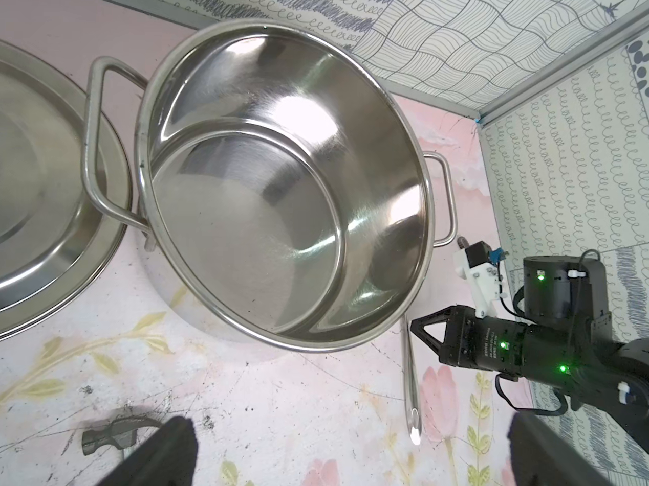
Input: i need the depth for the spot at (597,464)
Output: 59.3 centimeters
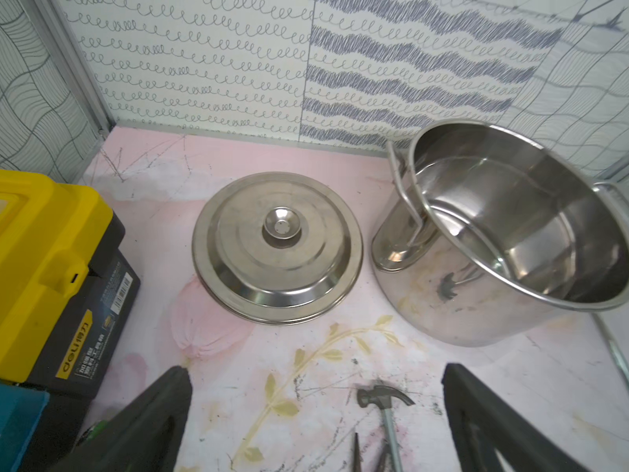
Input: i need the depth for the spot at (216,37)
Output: 42.9 centimeters
